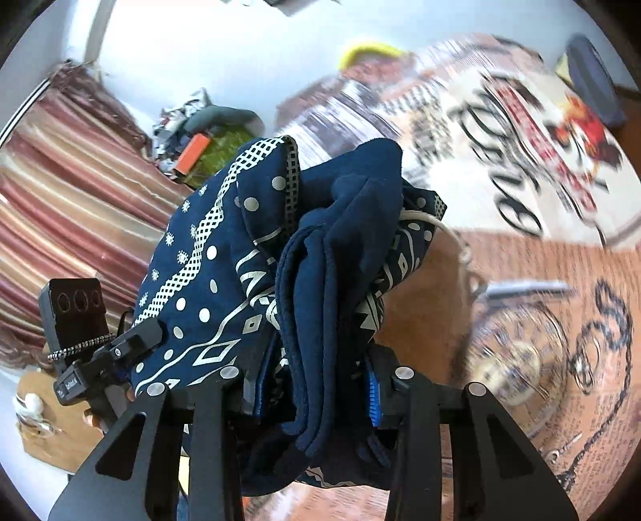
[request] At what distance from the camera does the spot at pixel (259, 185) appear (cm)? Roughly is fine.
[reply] 11 centimeters
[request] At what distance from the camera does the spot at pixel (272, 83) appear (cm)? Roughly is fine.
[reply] 119 centimeters
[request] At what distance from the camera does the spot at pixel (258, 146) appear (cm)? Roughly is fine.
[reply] 12 centimeters
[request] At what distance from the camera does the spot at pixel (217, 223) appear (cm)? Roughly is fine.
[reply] 13 centimeters
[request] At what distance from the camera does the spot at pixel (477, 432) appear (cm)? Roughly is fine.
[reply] 4 centimeters
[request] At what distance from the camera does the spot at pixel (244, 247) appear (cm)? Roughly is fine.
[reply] 12 centimeters
